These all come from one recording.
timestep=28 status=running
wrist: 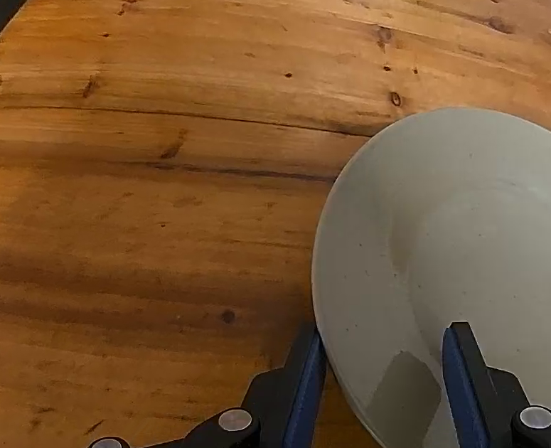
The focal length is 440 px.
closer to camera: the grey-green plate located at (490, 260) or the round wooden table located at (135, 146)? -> The grey-green plate
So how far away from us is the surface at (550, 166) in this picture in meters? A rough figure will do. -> Roughly 0.15 m
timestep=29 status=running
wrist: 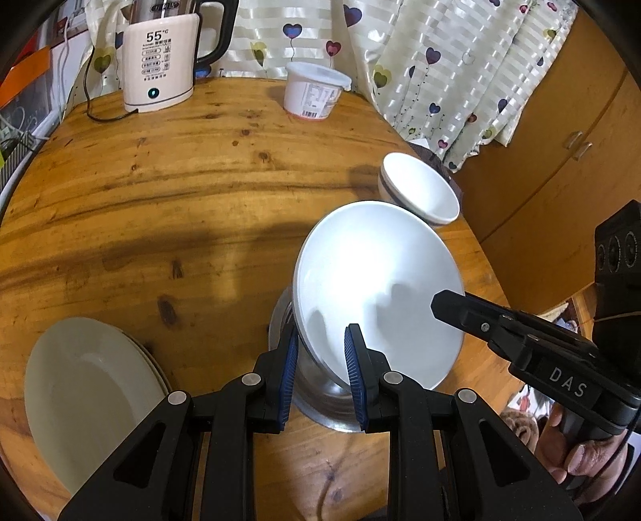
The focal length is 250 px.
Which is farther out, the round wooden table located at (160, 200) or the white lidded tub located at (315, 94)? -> The white lidded tub
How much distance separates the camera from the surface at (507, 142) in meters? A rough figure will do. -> Roughly 0.66 m
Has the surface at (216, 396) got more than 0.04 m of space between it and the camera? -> Yep
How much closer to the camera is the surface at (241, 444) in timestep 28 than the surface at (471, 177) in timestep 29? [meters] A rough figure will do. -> 0.79 m
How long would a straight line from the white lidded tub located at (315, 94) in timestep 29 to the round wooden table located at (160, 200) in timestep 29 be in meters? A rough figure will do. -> Roughly 0.29 m
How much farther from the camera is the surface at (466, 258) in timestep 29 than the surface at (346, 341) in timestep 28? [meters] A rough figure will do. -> 0.21 m
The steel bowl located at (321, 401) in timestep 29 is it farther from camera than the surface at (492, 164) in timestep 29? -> Nope
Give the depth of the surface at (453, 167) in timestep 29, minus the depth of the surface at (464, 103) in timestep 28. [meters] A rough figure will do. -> 0.62 m
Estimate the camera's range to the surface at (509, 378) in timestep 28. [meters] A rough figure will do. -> Roughly 0.08 m
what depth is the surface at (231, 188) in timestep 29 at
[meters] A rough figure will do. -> Roughly 0.25 m
